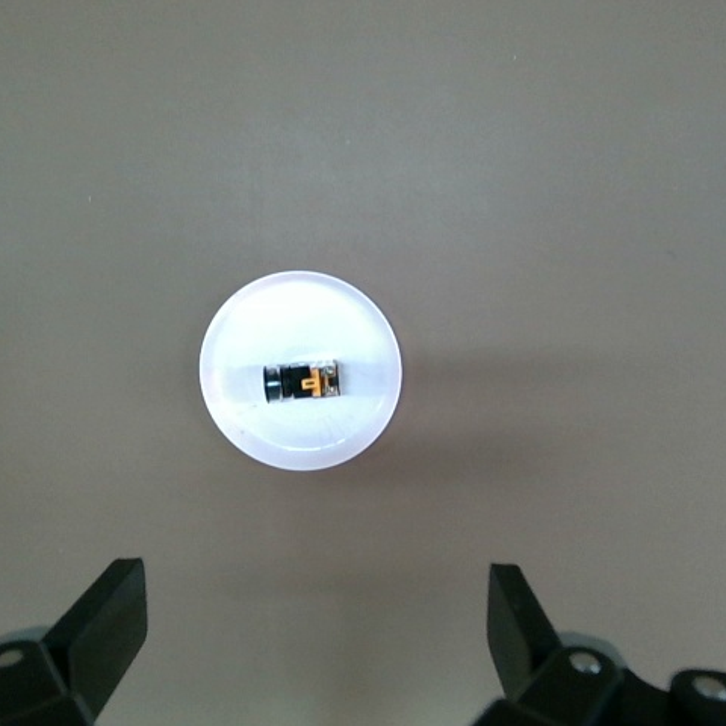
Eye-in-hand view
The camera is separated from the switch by 51.8 cm.
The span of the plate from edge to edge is 18.6 cm.
